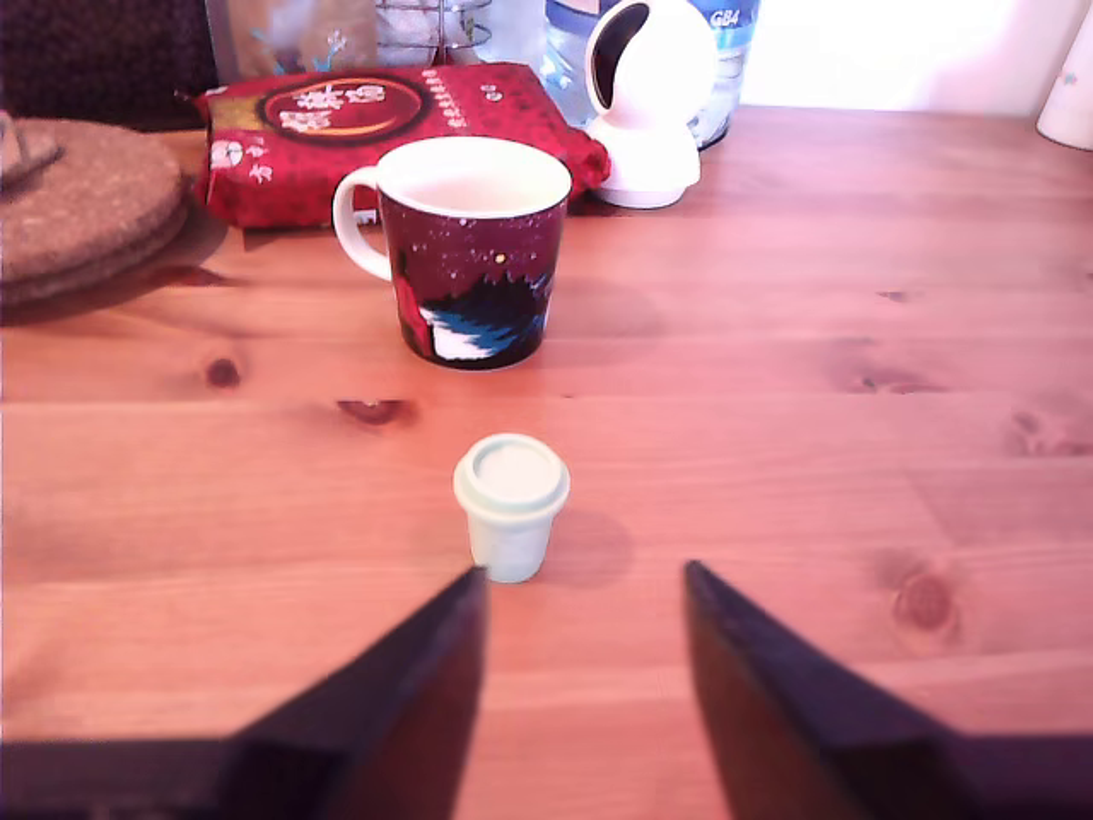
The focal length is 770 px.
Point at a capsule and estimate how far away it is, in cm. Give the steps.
Location: (511, 503)
Opposite edges: (453, 486), (552, 524)
Size in pixels = √((552 − 453)² + (524 − 486)²) = 106 px
Actual size ≈ 3.4 cm
Distance from the camera = focal length × actual size / size in pixels = 770 × 3.4 / 106 = 24.7 cm
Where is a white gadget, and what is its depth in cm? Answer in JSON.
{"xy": [651, 94], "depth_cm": 46.3}
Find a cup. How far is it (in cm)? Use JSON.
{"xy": [473, 251], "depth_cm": 31.0}
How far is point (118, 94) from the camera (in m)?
0.527
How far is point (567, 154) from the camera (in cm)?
46.3
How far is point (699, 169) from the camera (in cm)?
51.7
